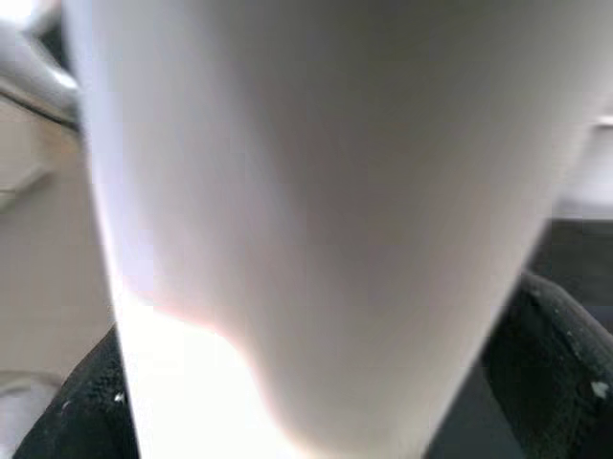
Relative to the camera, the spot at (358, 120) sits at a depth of 38 mm.
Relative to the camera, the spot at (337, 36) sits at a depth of 35 mm.
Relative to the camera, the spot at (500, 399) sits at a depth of 77 mm.
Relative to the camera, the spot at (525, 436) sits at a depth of 71 mm.
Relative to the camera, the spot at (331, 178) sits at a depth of 66 mm.
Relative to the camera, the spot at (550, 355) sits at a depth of 67 mm.
